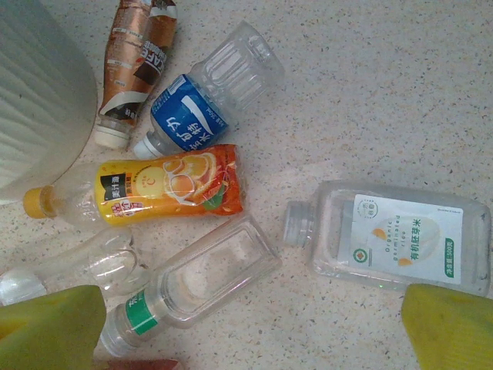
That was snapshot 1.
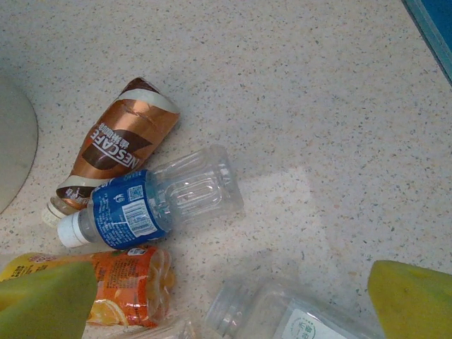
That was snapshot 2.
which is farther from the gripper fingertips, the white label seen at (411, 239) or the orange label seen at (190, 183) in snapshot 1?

white label

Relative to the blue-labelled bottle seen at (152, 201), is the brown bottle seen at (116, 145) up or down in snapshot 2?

up

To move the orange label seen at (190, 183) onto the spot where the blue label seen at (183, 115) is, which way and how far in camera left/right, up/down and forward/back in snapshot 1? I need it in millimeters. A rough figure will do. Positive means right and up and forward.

(-9, 60, 15)

